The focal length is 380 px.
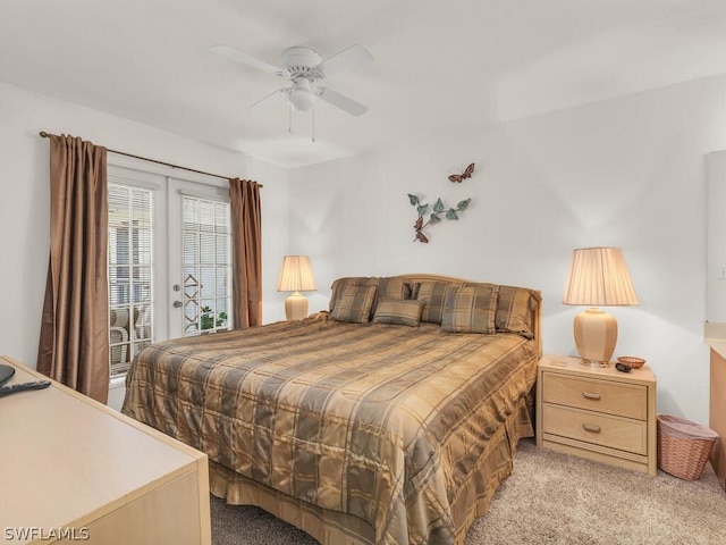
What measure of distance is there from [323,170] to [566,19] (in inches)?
111

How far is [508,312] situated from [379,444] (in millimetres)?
1842

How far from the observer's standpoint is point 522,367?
2365mm

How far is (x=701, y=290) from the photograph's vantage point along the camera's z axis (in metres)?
2.46

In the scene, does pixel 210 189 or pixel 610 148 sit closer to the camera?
pixel 610 148

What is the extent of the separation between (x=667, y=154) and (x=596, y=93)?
0.63m

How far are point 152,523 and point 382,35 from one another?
7.28ft

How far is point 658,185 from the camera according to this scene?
2.60m

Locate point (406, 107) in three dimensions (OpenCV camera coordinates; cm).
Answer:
(33, -126, 293)

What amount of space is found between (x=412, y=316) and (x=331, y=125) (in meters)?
1.75

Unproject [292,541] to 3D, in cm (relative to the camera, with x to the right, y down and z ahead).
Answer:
(-31, 116, 166)

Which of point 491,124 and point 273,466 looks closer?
point 273,466

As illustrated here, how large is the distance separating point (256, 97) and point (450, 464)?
8.56 feet

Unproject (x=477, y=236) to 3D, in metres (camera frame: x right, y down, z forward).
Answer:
(0.99, -0.31, 3.33)

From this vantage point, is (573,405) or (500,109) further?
(500,109)

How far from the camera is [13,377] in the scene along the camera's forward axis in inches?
55.9

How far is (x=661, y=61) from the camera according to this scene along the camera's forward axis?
2293 millimetres

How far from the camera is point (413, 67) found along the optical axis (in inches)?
92.0

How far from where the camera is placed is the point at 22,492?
0.71 m

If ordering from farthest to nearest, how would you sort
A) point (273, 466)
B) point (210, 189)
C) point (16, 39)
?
point (210, 189) > point (16, 39) > point (273, 466)

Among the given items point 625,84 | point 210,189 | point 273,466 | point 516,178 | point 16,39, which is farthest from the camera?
point 210,189

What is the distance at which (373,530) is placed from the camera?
1342mm

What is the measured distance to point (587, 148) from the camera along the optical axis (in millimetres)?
2848
